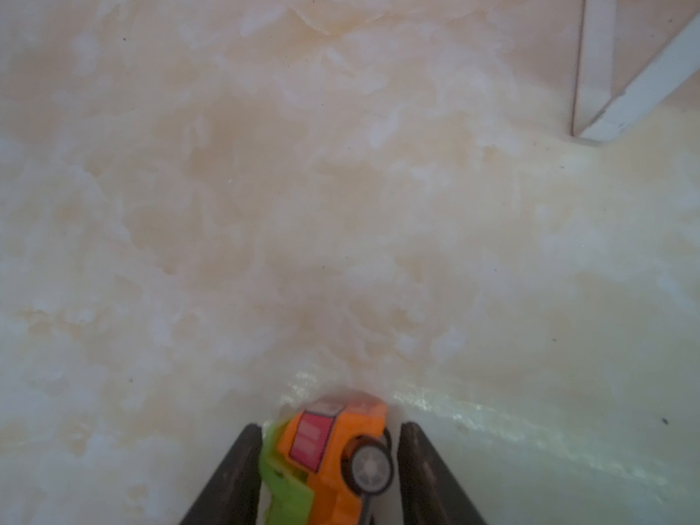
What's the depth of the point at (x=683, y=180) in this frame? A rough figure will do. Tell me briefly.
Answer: Roughly 0.13 m.
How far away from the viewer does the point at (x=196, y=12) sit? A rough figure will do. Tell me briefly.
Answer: About 0.16 m from the camera.
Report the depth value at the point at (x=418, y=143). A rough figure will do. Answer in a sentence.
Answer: The depth is 0.14 m.
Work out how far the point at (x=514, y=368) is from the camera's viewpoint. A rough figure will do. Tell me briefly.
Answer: About 0.12 m from the camera.
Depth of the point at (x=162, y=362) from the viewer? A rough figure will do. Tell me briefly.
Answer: Looks like 0.12 m.
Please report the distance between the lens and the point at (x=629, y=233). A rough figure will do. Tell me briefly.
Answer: About 0.12 m.
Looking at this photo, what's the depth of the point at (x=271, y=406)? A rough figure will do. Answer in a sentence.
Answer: I'd say 0.11 m.
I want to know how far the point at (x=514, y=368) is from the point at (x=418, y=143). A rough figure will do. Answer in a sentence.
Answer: I'd say 0.08 m.
